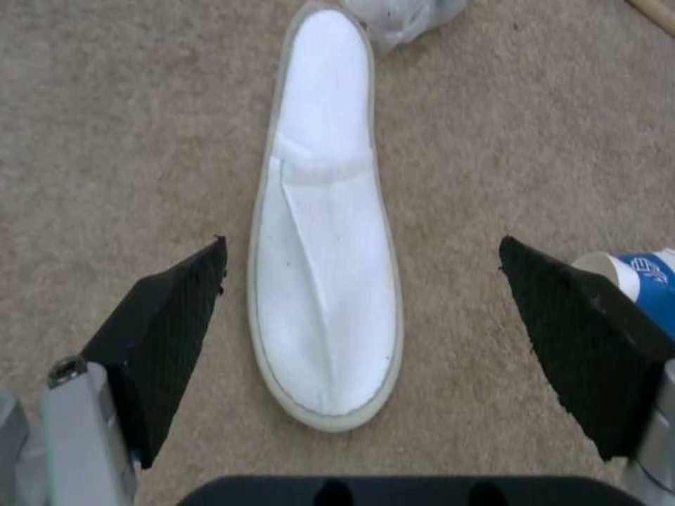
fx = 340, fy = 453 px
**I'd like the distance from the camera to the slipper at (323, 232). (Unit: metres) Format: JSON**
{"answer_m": 0.241}

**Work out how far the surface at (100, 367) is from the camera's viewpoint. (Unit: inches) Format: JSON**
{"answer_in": 2.7}

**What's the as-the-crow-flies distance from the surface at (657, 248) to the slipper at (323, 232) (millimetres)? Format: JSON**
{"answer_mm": 354}

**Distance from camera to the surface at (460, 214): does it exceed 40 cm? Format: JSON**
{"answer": false}

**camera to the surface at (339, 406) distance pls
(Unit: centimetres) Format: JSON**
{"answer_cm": 21.5}

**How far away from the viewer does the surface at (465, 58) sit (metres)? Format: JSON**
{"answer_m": 0.369}

